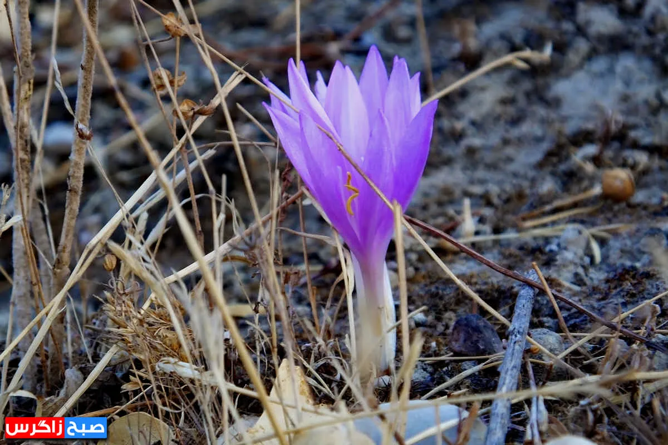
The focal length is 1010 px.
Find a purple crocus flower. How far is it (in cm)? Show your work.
Position in the image: (376, 150)
Edges: (338, 62), (384, 369)
Span in pixels = √((384 − 338)² + (369 − 62)²) = 310 px
Actual span ≈ 9.9 cm
Distance from the camera = focal length × actual span ÷ span in pixels = 1010 × 9.9 ÷ 310 = 32.3 cm
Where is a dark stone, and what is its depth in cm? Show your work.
Position in the image: (474, 337)
Edges: (451, 331), (502, 344)
Span in pixels = √((502 − 451)² + (344 − 331)²) = 53 px
Actual span ≈ 1.8 cm
Distance from the camera = focal length × actual span ÷ span in pixels = 1010 × 1.8 ÷ 53 = 34.3 cm
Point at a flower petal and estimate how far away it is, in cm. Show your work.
Position in the image: (383, 182)
Edges: (375, 250), (381, 111)
Span in pixels = √((381 − 375)² + (250 − 111)²) = 139 px
Actual span ≈ 4.4 cm
Distance from the camera = focal length × actual span ÷ span in pixels = 1010 × 4.4 ÷ 139 = 32.0 cm
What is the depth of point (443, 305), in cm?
39.4
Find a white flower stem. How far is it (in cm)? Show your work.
Position in the image: (375, 316)
Edges: (370, 264), (379, 371)
Span in pixels = √((379 − 370)² + (371 − 264)²) = 107 px
Actual span ≈ 3.5 cm
Distance from the camera = focal length × actual span ÷ span in pixels = 1010 × 3.5 ÷ 107 = 33.0 cm
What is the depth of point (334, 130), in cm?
32.0
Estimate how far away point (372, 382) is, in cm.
32.4
